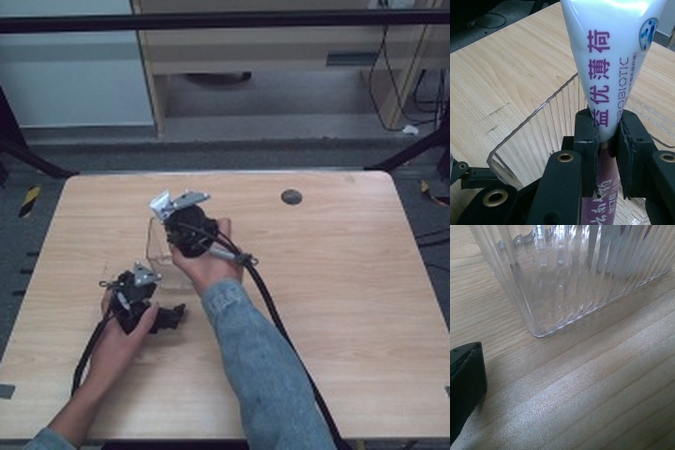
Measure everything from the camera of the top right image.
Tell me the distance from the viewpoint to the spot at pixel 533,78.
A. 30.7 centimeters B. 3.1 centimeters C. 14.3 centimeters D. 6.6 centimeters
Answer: A
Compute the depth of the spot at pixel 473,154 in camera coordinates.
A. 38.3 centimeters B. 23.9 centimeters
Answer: B
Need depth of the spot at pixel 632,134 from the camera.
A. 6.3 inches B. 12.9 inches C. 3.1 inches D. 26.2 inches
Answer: C
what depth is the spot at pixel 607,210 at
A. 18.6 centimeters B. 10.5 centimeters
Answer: B
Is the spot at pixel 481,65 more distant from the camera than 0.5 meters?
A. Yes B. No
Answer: B
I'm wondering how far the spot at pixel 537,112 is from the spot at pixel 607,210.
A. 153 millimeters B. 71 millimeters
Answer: B
